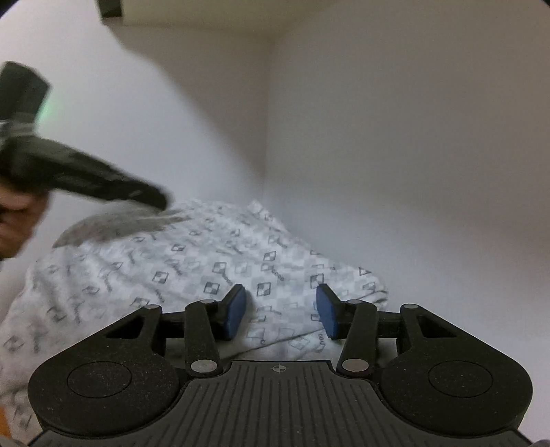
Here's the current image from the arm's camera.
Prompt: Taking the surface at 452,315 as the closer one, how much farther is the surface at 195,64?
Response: How much farther the surface at 195,64 is than the surface at 452,315 from the camera: 13.8 cm.

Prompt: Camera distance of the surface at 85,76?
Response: From the viewpoint of this photo, the surface at 85,76 is 21.7 cm away.

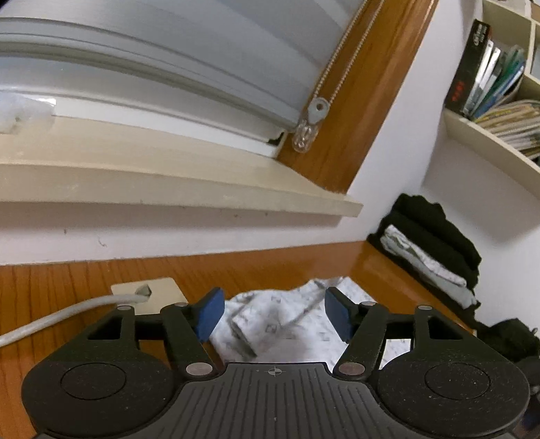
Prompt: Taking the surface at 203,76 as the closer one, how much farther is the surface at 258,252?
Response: How much farther the surface at 258,252 is than the surface at 203,76 from the camera: 12.2 cm.

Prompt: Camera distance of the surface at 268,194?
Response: From the viewpoint of this photo, the surface at 268,194 is 26.4 cm away.

